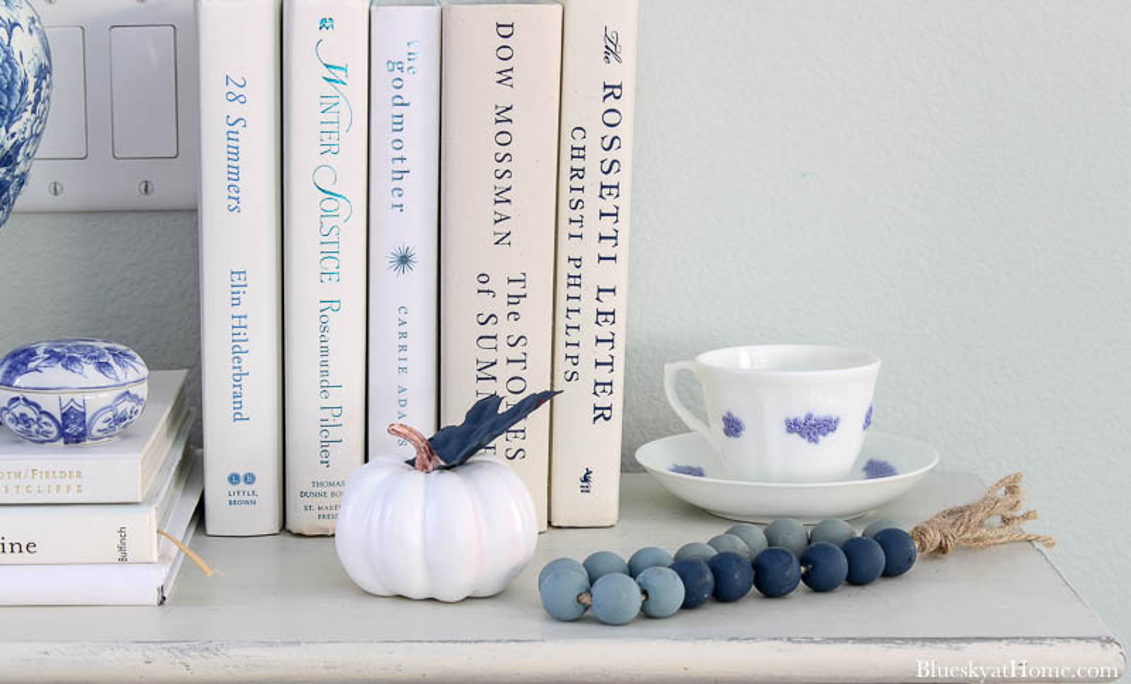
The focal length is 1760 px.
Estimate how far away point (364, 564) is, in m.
0.76
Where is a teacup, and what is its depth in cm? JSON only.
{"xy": [782, 410], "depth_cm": 84.4}
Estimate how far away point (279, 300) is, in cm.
83.9
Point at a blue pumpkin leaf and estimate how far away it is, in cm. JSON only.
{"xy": [481, 427], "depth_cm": 77.6}
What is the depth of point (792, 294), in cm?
97.3
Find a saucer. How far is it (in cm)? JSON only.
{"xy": [786, 499], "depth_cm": 84.3}
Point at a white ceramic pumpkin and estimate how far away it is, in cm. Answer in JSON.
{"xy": [437, 520], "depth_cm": 75.3}
